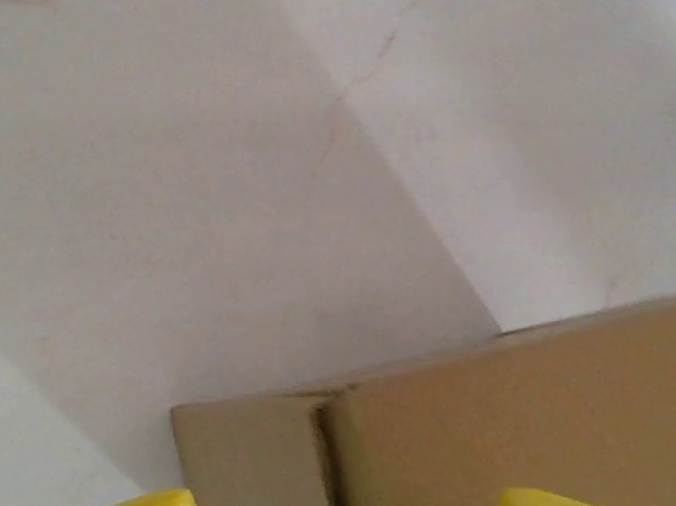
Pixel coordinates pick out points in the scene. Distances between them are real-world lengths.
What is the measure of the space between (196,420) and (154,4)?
6.81 inches

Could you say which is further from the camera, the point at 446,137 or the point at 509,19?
the point at 509,19

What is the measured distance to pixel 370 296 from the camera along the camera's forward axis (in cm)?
29.1

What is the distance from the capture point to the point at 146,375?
0.25m

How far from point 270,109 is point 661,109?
0.766ft

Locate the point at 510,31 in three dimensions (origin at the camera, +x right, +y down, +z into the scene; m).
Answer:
(0.090, -0.115, 0.356)

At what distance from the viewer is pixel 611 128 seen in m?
0.37

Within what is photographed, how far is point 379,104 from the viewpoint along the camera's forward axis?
12.38 inches

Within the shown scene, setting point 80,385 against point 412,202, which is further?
point 412,202

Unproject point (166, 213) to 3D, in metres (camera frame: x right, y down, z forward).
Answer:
(-0.067, -0.015, 0.265)

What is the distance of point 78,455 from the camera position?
234 mm

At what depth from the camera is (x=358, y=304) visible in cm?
28.8

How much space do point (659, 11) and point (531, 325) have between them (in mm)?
220

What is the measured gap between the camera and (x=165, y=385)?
251 millimetres

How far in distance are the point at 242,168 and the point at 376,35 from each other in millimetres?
97

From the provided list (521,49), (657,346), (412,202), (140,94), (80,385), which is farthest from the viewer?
(521,49)

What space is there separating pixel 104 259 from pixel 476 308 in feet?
0.53

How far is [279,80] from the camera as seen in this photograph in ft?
0.97

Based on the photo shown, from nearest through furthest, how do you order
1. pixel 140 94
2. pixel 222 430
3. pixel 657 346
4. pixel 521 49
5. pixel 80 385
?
pixel 657 346
pixel 222 430
pixel 80 385
pixel 140 94
pixel 521 49

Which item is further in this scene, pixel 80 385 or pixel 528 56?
pixel 528 56

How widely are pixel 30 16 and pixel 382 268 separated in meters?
0.17

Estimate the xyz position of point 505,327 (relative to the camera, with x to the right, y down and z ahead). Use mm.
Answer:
(78, 35, 315)

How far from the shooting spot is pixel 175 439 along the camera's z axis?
246 millimetres
